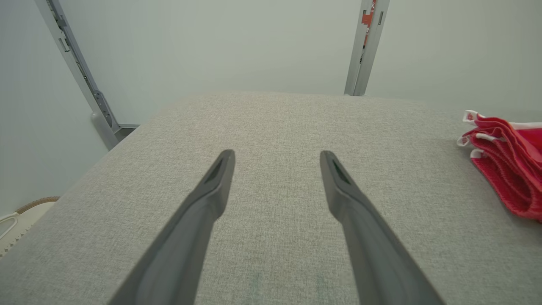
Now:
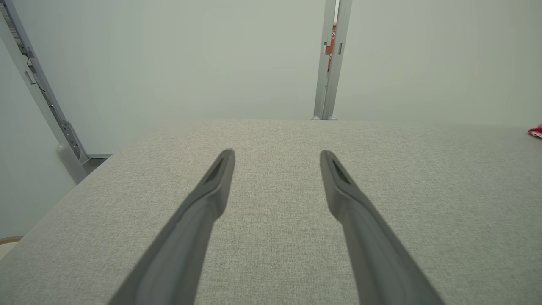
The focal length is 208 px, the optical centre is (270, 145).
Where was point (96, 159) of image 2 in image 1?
[126, 128]
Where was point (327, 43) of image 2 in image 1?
[366, 11]
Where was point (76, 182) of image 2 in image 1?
[107, 151]
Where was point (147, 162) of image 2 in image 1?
[177, 129]
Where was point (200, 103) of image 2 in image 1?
[227, 76]
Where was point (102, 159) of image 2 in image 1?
[131, 129]
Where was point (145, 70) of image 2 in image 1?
[172, 39]
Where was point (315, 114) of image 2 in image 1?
[346, 91]
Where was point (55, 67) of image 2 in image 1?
[87, 36]
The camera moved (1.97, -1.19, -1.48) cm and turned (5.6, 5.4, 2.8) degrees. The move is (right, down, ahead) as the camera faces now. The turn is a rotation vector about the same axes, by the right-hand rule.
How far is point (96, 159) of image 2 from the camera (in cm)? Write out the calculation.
Match in image 1: (126, 128)
Lens distortion: too large to triangulate
Depth by eye ≈ 88.4 cm
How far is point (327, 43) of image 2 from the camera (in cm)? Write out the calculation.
Match in image 1: (366, 11)
Lens distortion: small
Without the rotation = (366, 11) rotated by (-5.6, -5.4, -2.8) degrees = (333, 39)
Shift in x = 333 − 327 = 6 px, too small to triangulate
Depth by eye ≈ 66.6 cm
